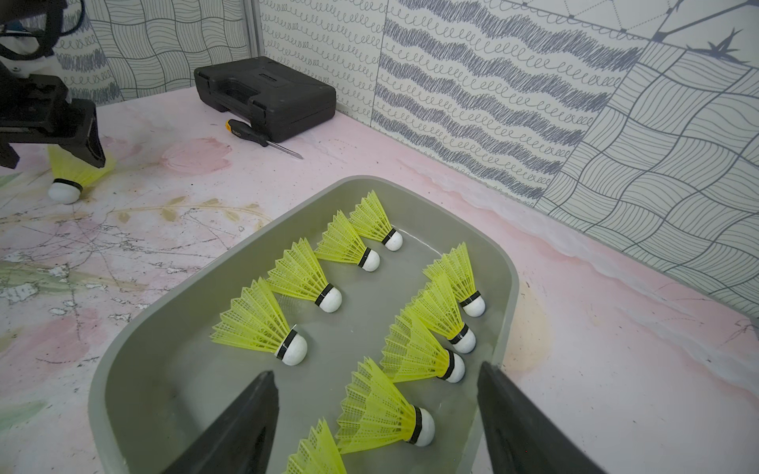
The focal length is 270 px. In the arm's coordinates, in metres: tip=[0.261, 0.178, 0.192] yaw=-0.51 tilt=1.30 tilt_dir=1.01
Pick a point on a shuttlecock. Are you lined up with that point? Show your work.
Shuttlecock: at (254, 326)
Where the gripper would land, going straight down: (341, 463)
Gap right in the image ≈ -0.087 m
Gap up in the image ≈ 0.084 m
Image right, in the arm's axes = (cos(yaw), sin(yaw)) = (cos(-0.51), sin(-0.51)) = (0.873, -0.488)
Image up, in the arm's axes = (-sin(yaw), cos(yaw)) = (0.488, 0.873)
Move = gap right * image right + gap up * image up = -0.087 * (0.873, -0.488) + 0.084 * (0.488, 0.873) = (-0.035, 0.116) m
Target = tip + move = (0.261, 0.178) + (-0.035, 0.116) = (0.226, 0.294) m
Length of the move = sqrt((-0.035)^2 + 0.116^2) = 0.121 m
Lined up (within 0.02 m)? 0.121 >= 0.02, so no
